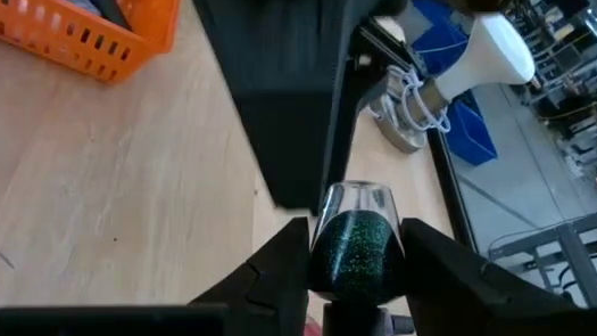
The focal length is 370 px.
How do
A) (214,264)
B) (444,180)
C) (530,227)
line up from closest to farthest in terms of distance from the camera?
(214,264), (444,180), (530,227)

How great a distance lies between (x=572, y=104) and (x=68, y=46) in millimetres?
6248

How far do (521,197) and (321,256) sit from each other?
4.065 metres

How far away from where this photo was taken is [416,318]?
8.6 centimetres

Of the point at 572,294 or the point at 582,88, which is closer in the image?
the point at 572,294

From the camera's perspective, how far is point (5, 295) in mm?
165

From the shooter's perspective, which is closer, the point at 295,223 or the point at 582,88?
the point at 295,223

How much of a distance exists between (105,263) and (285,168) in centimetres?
14.7

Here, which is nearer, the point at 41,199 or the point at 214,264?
the point at 41,199

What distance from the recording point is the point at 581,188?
16.167 feet

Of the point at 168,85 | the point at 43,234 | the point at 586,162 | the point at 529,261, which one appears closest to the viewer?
the point at 43,234

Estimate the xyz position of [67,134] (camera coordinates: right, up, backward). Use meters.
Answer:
(-0.131, 0.019, -0.213)

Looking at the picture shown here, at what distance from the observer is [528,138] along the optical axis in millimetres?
4786

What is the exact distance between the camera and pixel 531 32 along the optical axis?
14.910ft

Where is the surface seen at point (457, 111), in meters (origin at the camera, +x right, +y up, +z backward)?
(1.250, 0.446, -2.817)

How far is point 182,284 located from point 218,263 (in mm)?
27

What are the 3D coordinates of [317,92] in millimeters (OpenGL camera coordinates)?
(5, 19, -92)

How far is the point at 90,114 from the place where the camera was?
22.7 centimetres

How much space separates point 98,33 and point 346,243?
18.8 cm

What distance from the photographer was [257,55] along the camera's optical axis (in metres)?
0.095

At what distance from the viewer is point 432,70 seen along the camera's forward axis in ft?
9.945

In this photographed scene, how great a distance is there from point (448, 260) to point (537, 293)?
0.057 ft

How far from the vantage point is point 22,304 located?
0.167 meters
